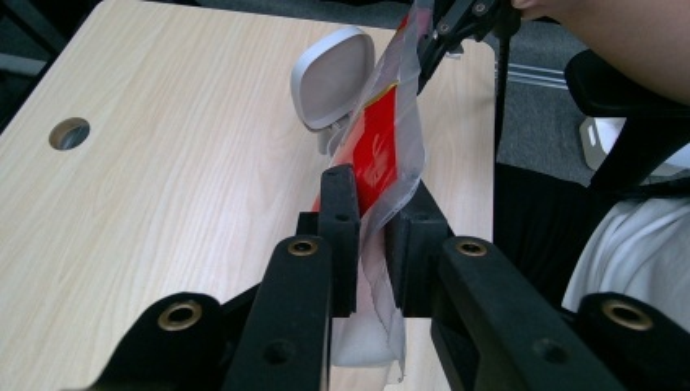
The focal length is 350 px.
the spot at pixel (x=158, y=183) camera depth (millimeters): 402
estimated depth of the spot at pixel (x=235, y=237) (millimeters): 373
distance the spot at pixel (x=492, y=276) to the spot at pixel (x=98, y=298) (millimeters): 400
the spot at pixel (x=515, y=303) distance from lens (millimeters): 59
